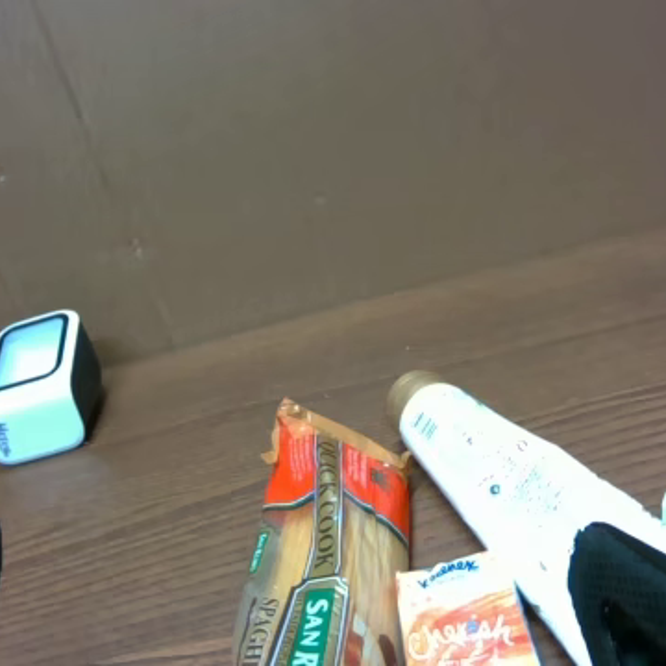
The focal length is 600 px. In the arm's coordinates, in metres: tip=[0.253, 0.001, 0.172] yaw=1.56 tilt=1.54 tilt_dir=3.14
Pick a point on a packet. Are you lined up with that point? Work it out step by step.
Packet: pixel (317, 616)
Going straight down, the gripper lands: below the picture
Gap right in the picture ≈ -0.024 m
Gap up in the picture ≈ 0.091 m
Picture right, in the arm's axes = (cos(yaw), sin(yaw)) = (cos(1.56), sin(1.56)) = (0.011, 1.000)
Picture up, in the arm's axes = (-sin(yaw), cos(yaw)) = (-1.000, 0.011)
Move = gap right * picture right + gap up * picture up = -0.024 * (0.011, 1.000) + 0.091 * (-1.000, 0.011) = (-0.091, -0.023) m
Target = tip + move = (0.253, 0.001) + (-0.091, -0.023) = (0.162, -0.022) m
Distance to move = sqrt((-0.091)^2 + (-0.023)^2) = 0.094 m
Lined up (within 0.02 m)? 0.094 >= 0.02, so no
